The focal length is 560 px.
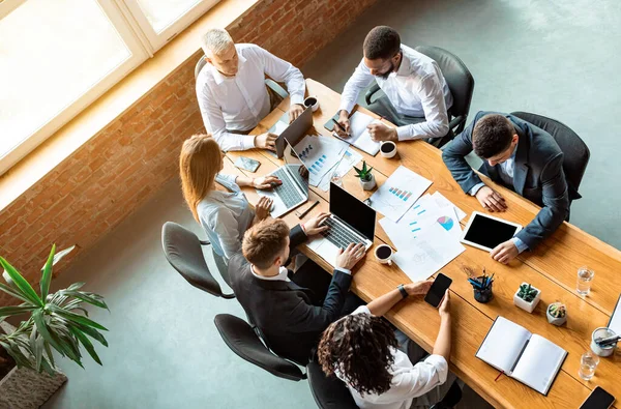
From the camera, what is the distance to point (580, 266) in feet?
8.38

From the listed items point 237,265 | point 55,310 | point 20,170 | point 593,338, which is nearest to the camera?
point 593,338

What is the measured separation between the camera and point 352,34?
513 centimetres

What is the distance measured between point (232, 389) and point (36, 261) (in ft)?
6.01

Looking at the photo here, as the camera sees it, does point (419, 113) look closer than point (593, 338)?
No

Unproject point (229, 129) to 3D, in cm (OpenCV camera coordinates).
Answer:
(-55, -51, 380)

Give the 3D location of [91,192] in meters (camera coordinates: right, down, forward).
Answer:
(-1.65, -0.09, 4.21)

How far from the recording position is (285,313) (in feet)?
8.62

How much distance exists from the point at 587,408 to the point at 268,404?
6.26ft

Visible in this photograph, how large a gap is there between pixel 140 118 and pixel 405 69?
206 cm

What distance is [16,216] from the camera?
3898 mm

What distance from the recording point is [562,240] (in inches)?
104

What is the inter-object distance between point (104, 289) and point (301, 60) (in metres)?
2.57

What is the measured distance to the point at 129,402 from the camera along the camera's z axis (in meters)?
3.65

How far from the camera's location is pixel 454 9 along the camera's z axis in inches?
198

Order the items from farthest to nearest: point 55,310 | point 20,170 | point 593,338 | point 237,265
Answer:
1. point 20,170
2. point 55,310
3. point 237,265
4. point 593,338

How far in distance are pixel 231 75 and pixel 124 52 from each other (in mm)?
1191

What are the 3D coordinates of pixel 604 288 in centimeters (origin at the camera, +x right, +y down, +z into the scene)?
(130, 37, 247)

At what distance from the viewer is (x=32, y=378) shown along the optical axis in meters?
3.58

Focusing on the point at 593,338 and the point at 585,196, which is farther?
the point at 585,196

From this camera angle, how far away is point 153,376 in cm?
372

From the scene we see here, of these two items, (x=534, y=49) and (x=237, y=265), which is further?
(x=534, y=49)

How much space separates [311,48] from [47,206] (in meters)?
2.57
